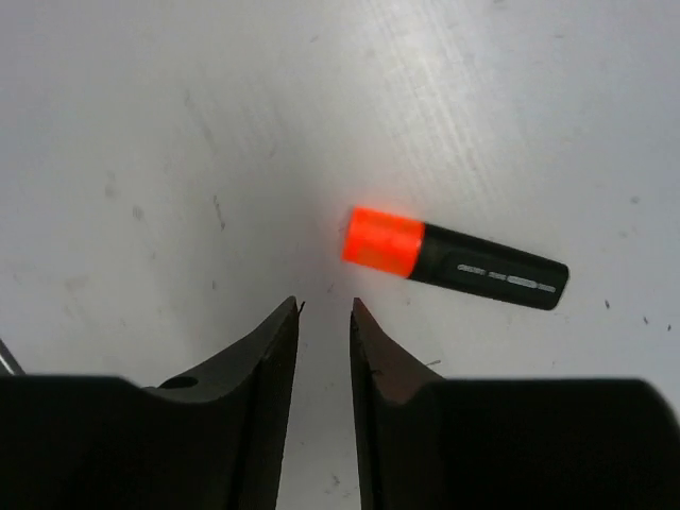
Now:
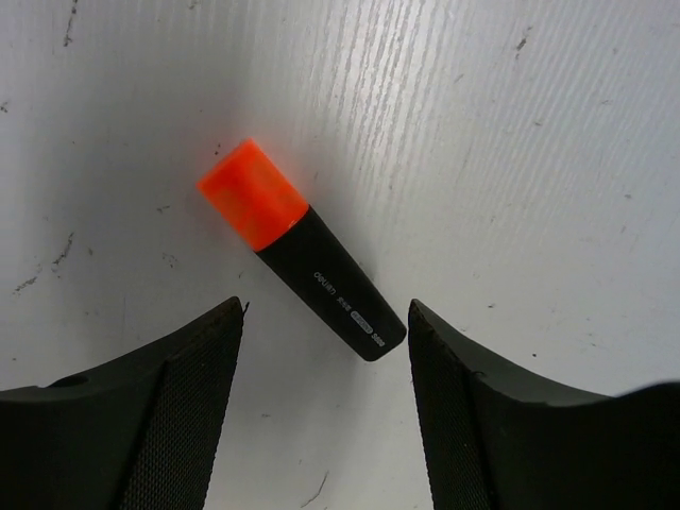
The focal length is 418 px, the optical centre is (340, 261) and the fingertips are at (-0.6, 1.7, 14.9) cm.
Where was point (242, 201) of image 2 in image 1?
[375, 251]
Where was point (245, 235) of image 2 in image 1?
[393, 271]
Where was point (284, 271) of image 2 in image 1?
[436, 280]
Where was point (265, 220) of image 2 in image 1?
[398, 254]
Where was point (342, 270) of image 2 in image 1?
[478, 252]
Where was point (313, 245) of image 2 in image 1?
[443, 249]
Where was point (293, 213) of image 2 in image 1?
[415, 236]
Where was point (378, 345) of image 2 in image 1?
[550, 292]
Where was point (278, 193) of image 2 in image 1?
[396, 230]
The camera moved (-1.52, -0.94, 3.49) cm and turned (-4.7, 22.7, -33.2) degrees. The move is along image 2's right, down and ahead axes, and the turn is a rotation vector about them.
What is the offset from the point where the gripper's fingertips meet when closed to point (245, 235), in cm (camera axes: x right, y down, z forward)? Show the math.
Match in image 1: (393, 271)
Lens distortion: small
With the camera's turn undone = (393, 271) rotated by (4.7, -22.7, 33.2) degrees = (229, 218)
Shift in y = 218 − 235 = -17 px
Pixels from centre = 218 − 261 = -43 px
Depth = (focal length × move down − pixels from centre × move ahead) ÷ shift = (418 × (-0.94) − (-43) × 3.49) ÷ (-17) = (-392.92 − (-150.07)) ÷ (-17) = -242.85 ÷ (-17) = 14.3 cm
Right of the camera = (x − centre x) × depth ÷ focal length = (245 − 340) × 14.3 ÷ 418 = -3.2 cm
Down from the camera = (y − centre y) × depth ÷ focal length = (235 − 261) × 14.3 ÷ 418 = -0.9 cm
Offset = (right, down, depth) − fingertips = (-3.2, -0.9, 14.3) − (-0.6, 1.7, 14.9) = (-2.6, -2.6, -0.6) cm
Between the fingers? no
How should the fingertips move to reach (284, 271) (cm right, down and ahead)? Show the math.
Match in image 1: (436, 280)
Lens distortion: small
With the camera's turn undone = (436, 280) rotated by (4.7, -22.7, 33.2) degrees = (261, 249)
Shift in x = 261 − 284 = -23 px
Pixels from centre = 261 − 340 = -79 px
Depth = (focal length × move right − pixels from centre × move ahead) ÷ shift = (418 × (-1.52) − (-79) × 3.49) ÷ (-23) = (-635.36 − (-275.71)) ÷ (-23) = -359.65 ÷ (-23) = 15.6 cm
Right of the camera = (x − centre x) × depth ÷ focal length = (284 − 340) × 15.6 ÷ 418 = -2.1 cm
Down from the camera = (y − centre y) × depth ÷ focal length = (271 − 261) × 15.6 ÷ 418 = 0.4 cm
Offset = (right, down, depth) − fingertips = (-2.1, 0.4, 15.6) − (-0.6, 1.7, 14.9) = (-1.5, -1.3, 0.7) cm
Between the fingers? maybe
